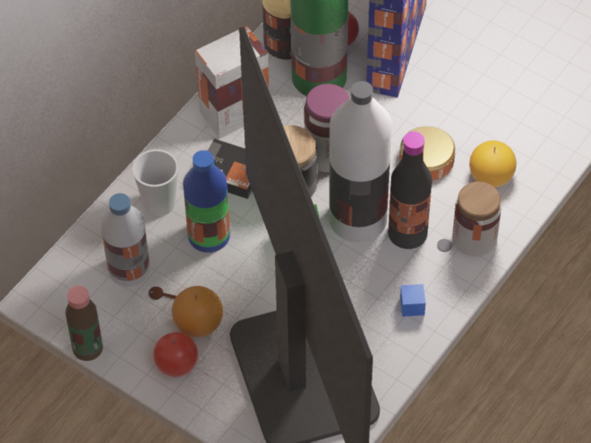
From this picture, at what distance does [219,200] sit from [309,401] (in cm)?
31.9

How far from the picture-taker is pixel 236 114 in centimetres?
303.9

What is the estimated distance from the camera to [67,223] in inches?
147.81

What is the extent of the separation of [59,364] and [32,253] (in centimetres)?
21.9

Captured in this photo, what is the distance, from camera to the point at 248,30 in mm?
2989

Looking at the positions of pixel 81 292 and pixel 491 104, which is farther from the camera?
pixel 491 104

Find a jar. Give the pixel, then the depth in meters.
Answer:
(476, 218), 2.853 meters

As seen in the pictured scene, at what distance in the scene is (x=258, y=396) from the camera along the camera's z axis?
2790 millimetres

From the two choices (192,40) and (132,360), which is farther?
(192,40)

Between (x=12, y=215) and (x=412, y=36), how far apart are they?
86.5 cm

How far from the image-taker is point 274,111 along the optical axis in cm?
250.2

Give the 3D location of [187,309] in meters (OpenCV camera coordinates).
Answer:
(-0.154, 0.126, 2.809)

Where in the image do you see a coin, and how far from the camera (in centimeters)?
(444,245), 294.3 centimeters

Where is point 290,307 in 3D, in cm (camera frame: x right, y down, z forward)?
(-0.6, 11.4, 261.2)

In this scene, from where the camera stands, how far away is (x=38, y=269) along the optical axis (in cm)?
292.8

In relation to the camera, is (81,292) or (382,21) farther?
(382,21)

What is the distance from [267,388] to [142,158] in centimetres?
40.7

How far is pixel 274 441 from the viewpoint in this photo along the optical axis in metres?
2.75

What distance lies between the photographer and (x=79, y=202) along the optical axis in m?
3.75
